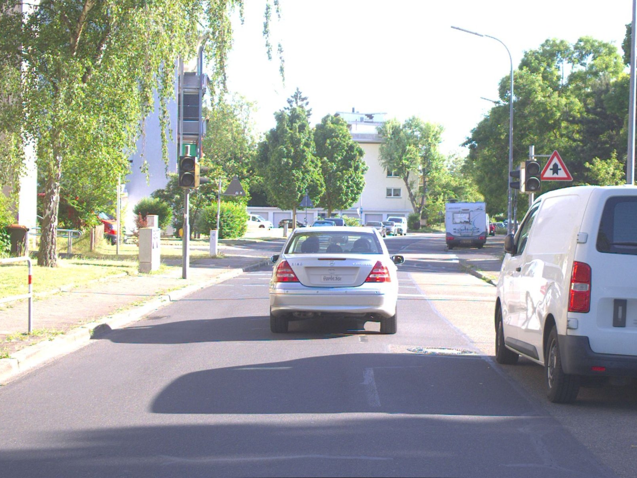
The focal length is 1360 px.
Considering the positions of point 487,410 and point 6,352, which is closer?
point 487,410

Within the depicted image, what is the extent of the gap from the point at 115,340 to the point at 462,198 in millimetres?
59298

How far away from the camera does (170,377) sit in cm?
1327

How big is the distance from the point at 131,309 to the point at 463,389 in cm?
1026

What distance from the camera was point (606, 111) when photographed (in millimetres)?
68387

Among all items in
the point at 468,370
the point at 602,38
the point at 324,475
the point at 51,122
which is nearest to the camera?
the point at 324,475

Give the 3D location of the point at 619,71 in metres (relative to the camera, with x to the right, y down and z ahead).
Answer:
(15.43, -8.51, 69.75)

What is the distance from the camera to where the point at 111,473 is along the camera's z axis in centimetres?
821

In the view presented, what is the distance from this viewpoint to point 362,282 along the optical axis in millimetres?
16669

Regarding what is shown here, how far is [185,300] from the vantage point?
2566cm

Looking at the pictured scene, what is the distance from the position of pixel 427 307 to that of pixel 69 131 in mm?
9880

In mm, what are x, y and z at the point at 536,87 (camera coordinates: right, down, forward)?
(11853, -8213, 74049)

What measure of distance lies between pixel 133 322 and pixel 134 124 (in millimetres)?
11500

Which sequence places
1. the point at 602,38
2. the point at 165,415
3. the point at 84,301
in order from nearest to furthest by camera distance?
1. the point at 165,415
2. the point at 84,301
3. the point at 602,38

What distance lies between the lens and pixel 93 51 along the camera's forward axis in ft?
104

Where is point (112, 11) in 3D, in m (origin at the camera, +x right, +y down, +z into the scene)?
(-4.59, -5.05, 30.51)

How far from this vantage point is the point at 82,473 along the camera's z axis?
828 centimetres

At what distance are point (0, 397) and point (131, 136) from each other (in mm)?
20420

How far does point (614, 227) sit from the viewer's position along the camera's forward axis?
1115 cm

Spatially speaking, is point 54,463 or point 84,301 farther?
point 84,301

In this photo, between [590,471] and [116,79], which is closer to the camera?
[590,471]

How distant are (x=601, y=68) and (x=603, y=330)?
65472mm

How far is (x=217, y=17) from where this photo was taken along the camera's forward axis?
114 feet
